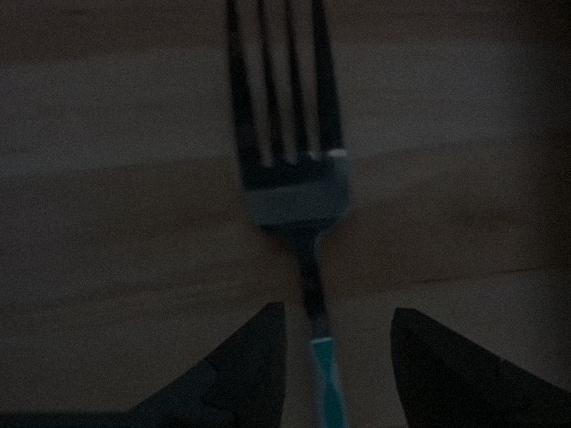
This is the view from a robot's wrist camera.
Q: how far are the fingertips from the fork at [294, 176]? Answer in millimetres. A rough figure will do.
Around 40mm, I'd say.

